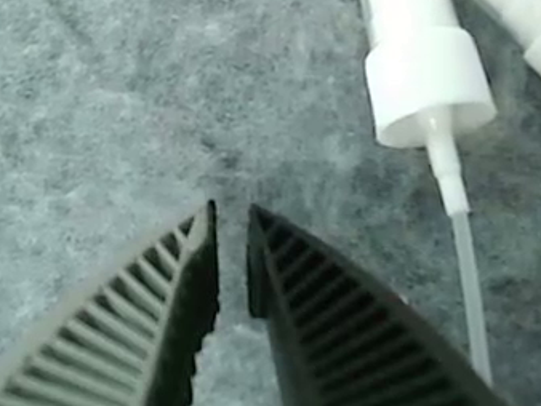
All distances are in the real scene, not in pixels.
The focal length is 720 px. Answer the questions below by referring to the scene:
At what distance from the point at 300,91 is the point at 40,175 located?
2.41 inches

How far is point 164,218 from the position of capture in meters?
0.159

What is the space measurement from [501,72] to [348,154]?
37 mm

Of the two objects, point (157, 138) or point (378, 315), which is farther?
point (157, 138)

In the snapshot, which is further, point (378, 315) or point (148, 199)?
point (148, 199)

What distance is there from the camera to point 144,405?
0.286 feet

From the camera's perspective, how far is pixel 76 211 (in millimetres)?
163

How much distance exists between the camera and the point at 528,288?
0.475 feet

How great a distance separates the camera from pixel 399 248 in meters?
0.150

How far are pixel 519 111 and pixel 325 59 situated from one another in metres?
0.042

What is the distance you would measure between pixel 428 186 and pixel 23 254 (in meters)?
0.090

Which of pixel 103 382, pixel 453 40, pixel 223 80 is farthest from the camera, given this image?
pixel 223 80

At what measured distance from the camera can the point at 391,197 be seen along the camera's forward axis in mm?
151

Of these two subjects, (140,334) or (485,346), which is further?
(485,346)

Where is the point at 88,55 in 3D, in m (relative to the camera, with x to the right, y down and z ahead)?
(-0.041, -0.034, 0.164)

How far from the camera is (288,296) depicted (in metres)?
0.114

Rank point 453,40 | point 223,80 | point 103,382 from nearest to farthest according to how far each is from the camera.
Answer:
point 103,382, point 453,40, point 223,80

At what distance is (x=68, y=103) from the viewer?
164 millimetres

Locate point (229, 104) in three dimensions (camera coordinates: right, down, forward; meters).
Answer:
(-0.009, -0.022, 0.158)

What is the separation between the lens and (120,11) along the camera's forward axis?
0.163 meters

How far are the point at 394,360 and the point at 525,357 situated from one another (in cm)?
5.6

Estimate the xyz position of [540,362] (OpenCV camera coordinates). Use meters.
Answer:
(0.053, 0.031, 0.143)
